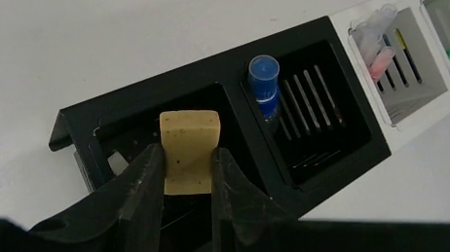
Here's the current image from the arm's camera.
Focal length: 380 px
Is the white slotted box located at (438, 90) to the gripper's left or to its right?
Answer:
right
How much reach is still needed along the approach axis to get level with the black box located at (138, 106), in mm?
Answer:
40
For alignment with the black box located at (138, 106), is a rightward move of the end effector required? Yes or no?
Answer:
No.
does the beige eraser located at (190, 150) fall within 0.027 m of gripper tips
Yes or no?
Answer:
Yes.
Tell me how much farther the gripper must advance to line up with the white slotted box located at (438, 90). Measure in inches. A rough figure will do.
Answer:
5
